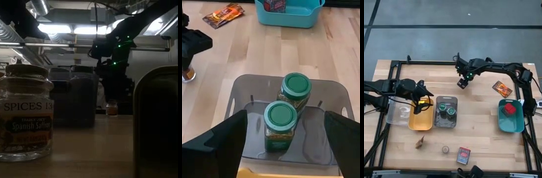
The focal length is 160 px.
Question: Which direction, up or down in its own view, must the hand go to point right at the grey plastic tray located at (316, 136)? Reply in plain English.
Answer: In the picture, down.

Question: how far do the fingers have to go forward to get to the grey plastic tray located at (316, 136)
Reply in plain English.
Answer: The grey plastic tray located at (316, 136) is 166 mm ahead.

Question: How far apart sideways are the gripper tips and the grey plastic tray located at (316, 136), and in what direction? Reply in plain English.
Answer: Should be 84 mm right.

